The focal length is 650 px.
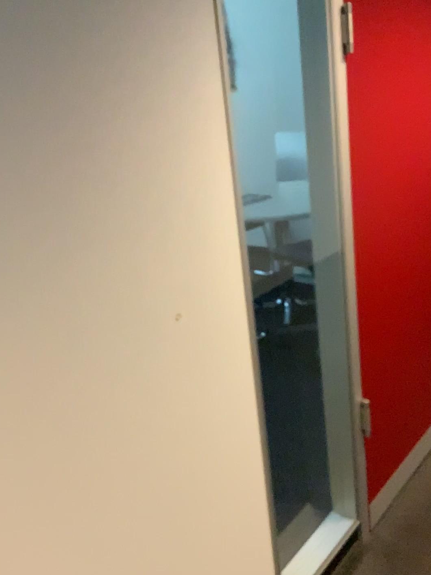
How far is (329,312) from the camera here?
6.17ft

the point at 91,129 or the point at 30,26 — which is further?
the point at 91,129

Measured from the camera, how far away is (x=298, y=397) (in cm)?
311

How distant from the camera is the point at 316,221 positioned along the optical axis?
1.79 metres

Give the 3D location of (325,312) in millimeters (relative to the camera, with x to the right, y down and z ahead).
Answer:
(318, 72, 1879)

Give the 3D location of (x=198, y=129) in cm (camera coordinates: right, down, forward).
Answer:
(-3, -31, 128)

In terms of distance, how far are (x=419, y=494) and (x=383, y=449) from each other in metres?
0.24

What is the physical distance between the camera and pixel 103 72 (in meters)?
1.08

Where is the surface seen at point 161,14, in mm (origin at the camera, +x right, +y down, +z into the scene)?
(-98, -493, 1172)

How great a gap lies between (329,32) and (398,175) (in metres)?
0.60

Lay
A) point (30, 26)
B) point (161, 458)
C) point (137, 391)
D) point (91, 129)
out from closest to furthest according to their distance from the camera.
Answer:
point (30, 26) → point (91, 129) → point (137, 391) → point (161, 458)

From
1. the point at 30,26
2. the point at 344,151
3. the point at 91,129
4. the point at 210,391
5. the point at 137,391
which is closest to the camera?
the point at 30,26

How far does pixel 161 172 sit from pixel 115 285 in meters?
0.23

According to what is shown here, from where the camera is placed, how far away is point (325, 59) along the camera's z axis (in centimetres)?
166

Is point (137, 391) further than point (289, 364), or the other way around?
point (289, 364)

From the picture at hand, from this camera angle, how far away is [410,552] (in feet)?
6.71

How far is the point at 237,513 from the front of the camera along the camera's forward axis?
1540 mm

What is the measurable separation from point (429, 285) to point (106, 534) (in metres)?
1.59

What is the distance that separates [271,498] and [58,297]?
5.12 feet

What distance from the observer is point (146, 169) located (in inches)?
46.6

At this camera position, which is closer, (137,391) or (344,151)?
(137,391)

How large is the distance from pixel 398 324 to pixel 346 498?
0.59m

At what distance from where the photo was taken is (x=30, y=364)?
103 centimetres
